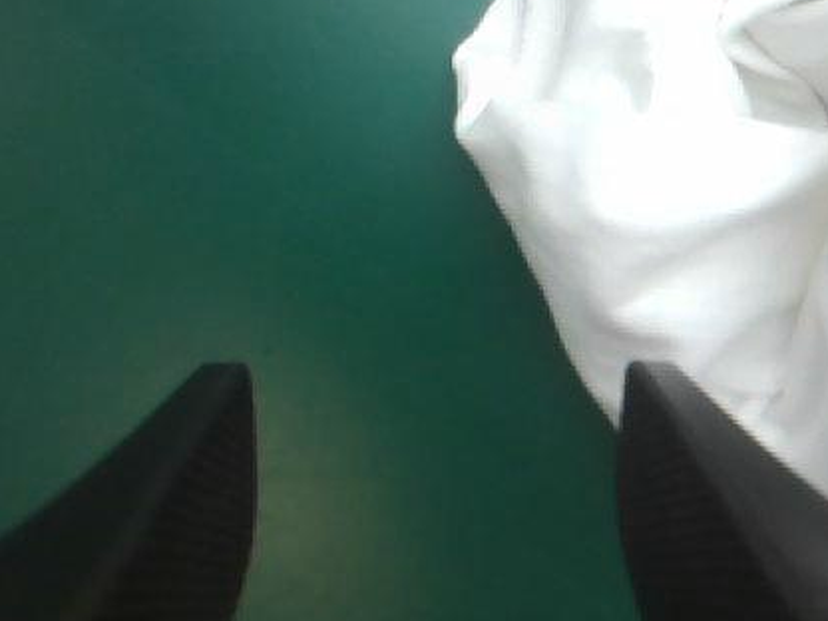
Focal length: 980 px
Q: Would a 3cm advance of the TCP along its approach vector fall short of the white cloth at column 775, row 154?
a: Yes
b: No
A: a
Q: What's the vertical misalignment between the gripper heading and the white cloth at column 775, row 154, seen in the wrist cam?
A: Up 0.9cm
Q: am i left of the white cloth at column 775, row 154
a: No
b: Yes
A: b
